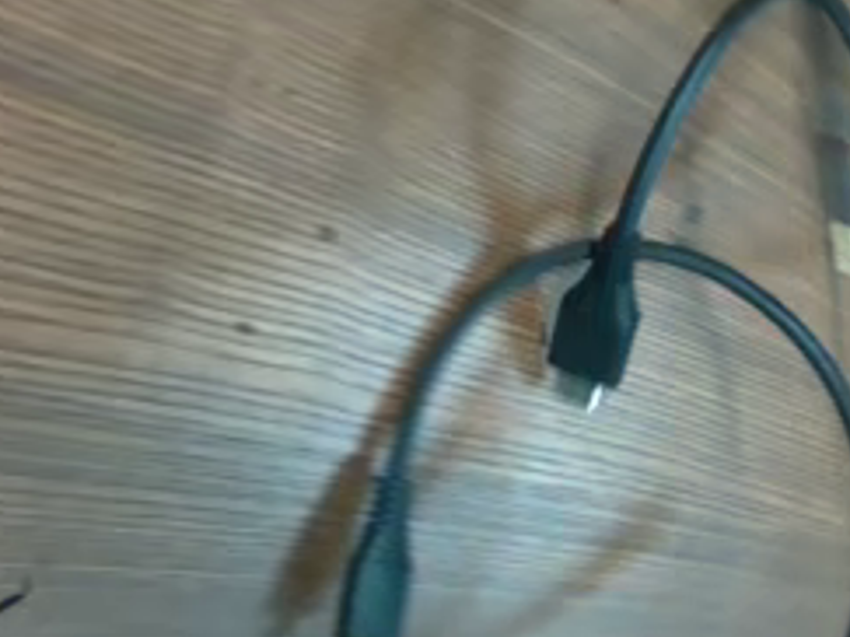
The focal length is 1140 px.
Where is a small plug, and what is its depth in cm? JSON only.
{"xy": [599, 313], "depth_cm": 30.5}
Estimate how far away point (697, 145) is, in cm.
33.5
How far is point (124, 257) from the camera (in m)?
0.215
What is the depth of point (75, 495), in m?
0.217
